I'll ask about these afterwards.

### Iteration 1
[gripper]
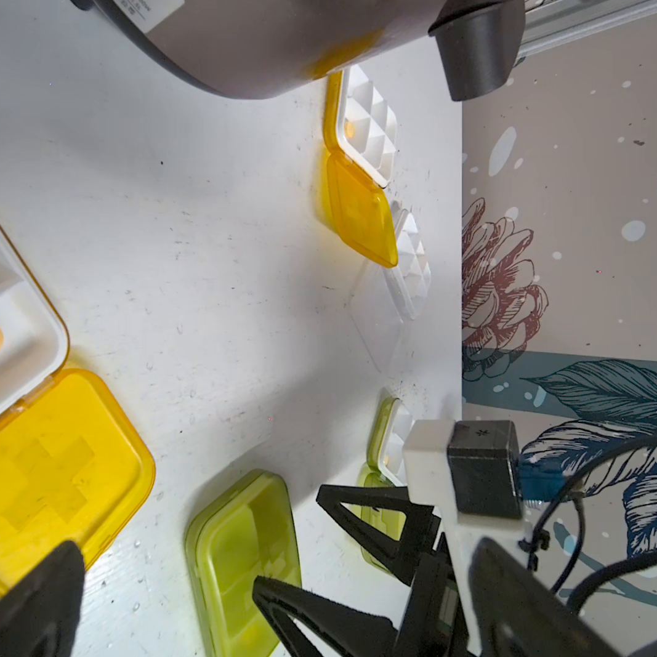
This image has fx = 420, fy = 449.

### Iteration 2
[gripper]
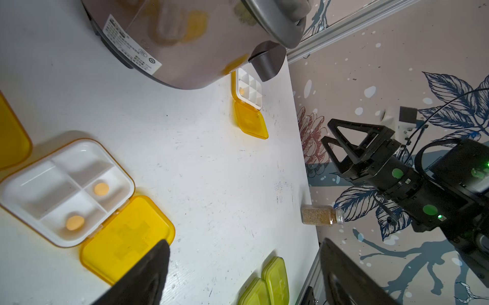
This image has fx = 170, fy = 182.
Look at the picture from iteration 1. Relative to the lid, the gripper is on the right.
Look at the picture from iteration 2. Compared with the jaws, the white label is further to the left in the image.
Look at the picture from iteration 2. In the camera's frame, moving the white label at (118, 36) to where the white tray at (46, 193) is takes 1.6 in left, 5.0 in down and 0.8 in back.
